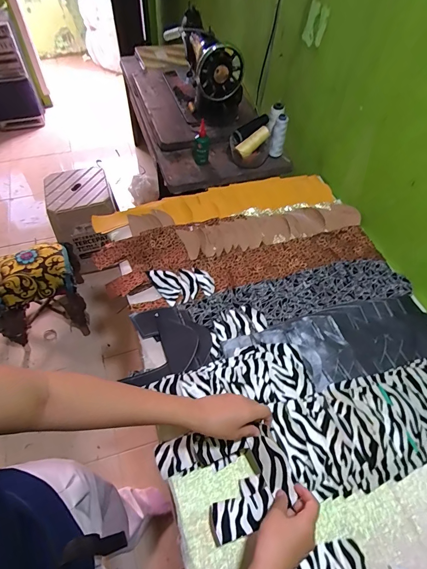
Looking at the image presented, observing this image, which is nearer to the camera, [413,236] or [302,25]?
[413,236]

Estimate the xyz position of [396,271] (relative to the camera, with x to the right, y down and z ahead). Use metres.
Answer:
(0.429, -0.027, 0.776)

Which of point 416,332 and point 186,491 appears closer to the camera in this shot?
point 186,491

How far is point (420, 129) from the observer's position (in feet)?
2.188

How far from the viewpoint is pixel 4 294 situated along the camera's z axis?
1163 millimetres

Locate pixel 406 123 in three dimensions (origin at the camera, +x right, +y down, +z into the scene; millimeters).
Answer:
(390, -323, 695)

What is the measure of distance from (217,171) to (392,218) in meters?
0.503

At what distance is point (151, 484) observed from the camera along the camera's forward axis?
44.69 inches

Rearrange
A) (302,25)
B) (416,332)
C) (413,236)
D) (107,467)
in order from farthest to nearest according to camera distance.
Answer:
(107,467), (302,25), (413,236), (416,332)

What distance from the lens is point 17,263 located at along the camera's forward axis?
121.8 cm

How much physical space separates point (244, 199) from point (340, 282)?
1.137 feet

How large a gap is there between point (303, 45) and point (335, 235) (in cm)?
56.3

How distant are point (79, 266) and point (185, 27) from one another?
1.034 metres

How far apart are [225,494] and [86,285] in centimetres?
136.0

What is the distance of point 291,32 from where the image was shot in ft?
3.320

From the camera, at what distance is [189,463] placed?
49.2cm

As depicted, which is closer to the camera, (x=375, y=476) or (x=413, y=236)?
(x=375, y=476)

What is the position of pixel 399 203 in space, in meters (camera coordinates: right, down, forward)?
(0.401, -0.171, 0.725)

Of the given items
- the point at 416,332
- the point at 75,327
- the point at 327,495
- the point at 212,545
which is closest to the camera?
the point at 212,545

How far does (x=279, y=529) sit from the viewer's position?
37.5 centimetres

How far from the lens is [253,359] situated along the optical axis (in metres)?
0.590

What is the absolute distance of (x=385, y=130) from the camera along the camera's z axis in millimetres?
749

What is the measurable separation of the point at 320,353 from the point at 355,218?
404 mm
